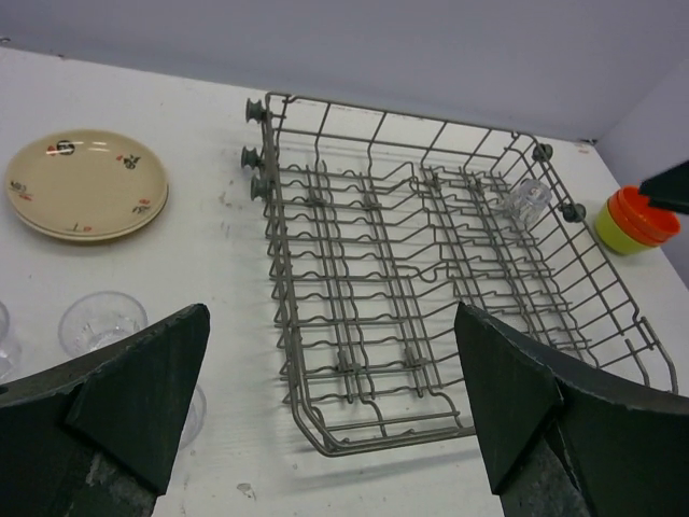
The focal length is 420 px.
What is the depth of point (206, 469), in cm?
36.3
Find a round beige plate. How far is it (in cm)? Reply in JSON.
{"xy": [87, 185], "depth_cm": 45.8}
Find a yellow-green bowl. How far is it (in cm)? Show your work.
Position in the image: (610, 234)
Opposite edges: (597, 215), (637, 252)
Size in pixels = √((637 - 597)² + (252 - 215)²) = 54 px
Physical size ≈ 8.8 cm
Depth = focal length × physical size / size in pixels = 420 × 8.8 / 54 = 68.4 cm
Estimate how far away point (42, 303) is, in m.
0.39
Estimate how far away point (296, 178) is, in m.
0.58
